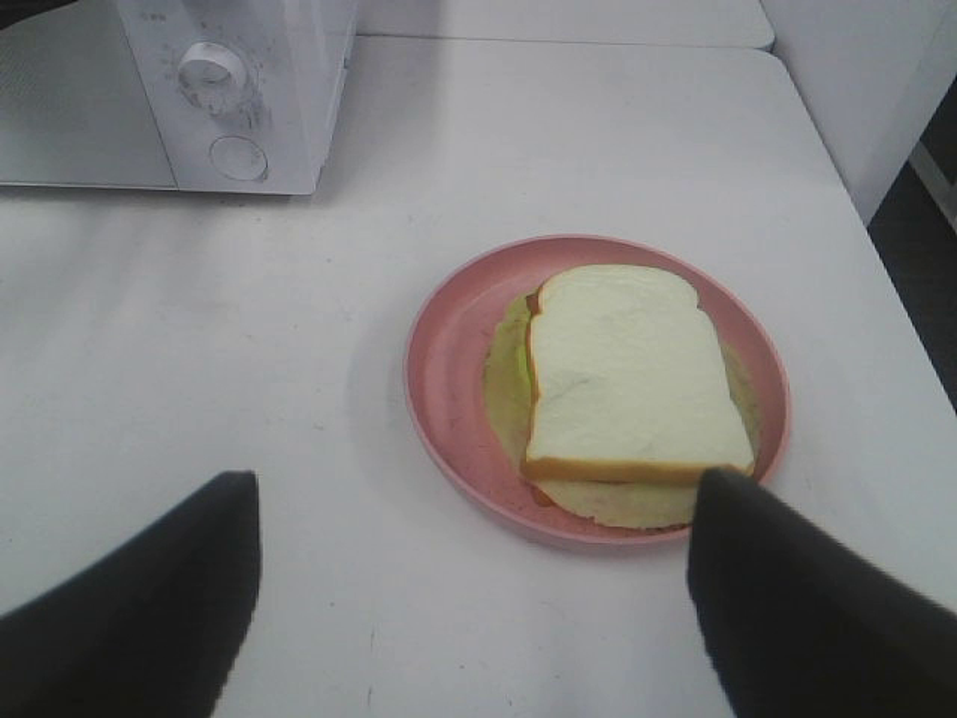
In the left-right direction, how far is the sandwich located at (636, 376) from the fingers? Reply in plain English. -> 0.085 metres to the right, approximately.
to reach the round pink plate located at (449, 376) do the jaws go right? -> No
Along the direction of approach, how far does the sandwich located at (636, 376) lie ahead of the tips? Reply in plain English. -> It's 0.240 metres.
